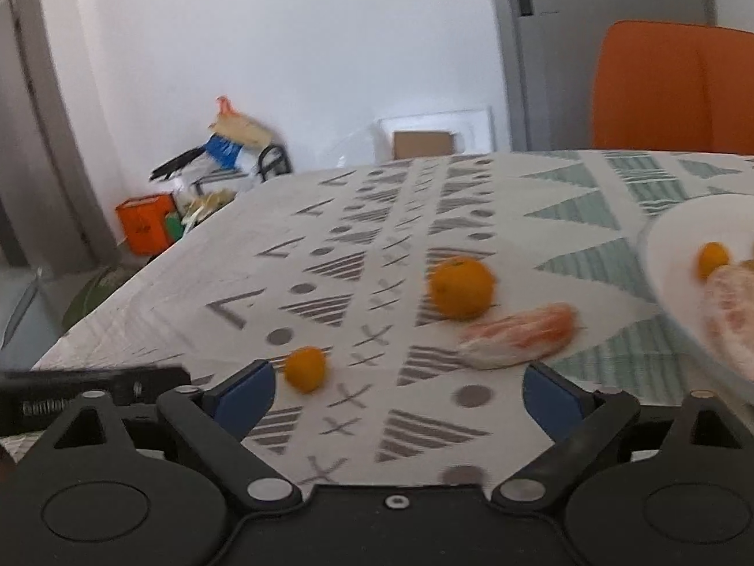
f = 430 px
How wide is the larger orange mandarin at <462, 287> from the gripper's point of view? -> 4 cm.
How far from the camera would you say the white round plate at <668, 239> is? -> 22 cm.
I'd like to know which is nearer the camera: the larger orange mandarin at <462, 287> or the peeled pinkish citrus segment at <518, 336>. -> The peeled pinkish citrus segment.
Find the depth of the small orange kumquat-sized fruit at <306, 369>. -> 22 cm.
